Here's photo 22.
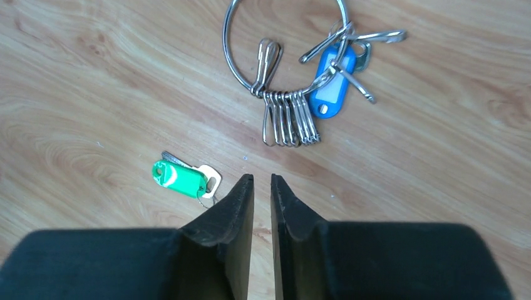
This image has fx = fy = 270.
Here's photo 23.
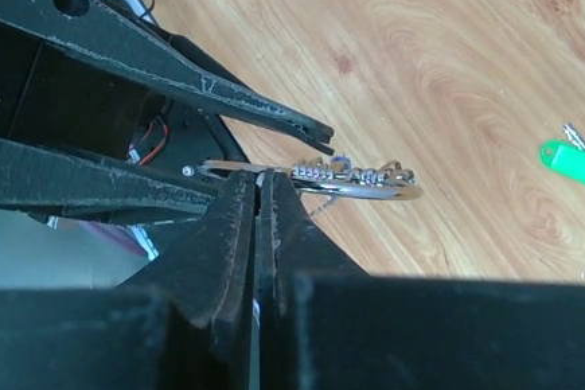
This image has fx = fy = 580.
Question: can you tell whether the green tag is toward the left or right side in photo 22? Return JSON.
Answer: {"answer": "left"}

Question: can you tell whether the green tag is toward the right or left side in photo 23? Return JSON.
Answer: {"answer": "right"}

